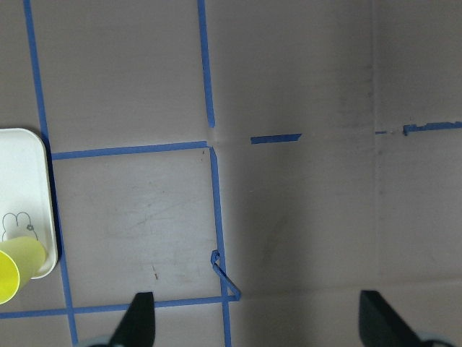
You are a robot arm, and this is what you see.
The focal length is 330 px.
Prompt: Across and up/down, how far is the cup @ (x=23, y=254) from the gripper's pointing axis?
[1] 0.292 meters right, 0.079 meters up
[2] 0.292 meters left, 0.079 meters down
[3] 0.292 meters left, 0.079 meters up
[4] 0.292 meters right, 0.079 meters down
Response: [2]

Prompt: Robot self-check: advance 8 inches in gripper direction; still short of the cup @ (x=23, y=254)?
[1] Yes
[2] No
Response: [1]

